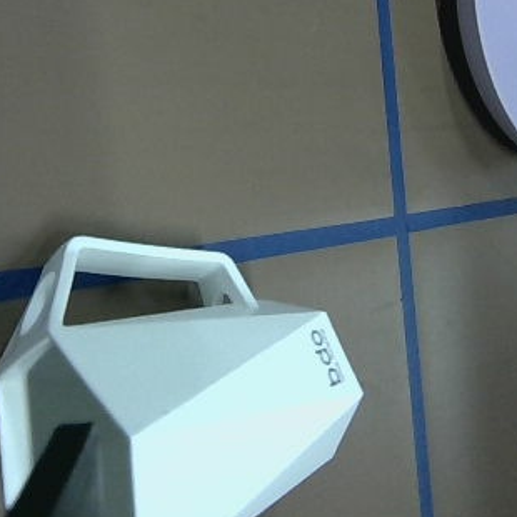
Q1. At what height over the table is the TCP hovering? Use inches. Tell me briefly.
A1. The drop is 5.5 inches.

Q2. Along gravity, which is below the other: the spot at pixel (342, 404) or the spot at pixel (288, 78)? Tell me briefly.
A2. It's the spot at pixel (288, 78).

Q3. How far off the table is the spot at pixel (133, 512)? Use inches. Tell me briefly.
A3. Its height is 3.0 inches.

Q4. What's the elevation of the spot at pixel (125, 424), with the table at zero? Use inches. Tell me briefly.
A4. Its height is 2.9 inches.

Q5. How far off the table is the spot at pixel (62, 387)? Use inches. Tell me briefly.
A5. Its height is 1.8 inches.

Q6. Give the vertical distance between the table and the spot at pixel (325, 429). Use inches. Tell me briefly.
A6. Its height is 2.6 inches.

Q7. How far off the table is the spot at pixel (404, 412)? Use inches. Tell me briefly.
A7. It's 0.0 inches up.

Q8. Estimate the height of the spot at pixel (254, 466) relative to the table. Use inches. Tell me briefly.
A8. Its height is 2.8 inches.

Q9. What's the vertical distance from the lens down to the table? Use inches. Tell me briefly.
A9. The camera is at 10.0 inches.

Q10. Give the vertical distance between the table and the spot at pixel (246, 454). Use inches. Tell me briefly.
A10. Its height is 2.8 inches.

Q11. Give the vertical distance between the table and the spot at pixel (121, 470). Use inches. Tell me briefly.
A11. Its height is 2.8 inches.

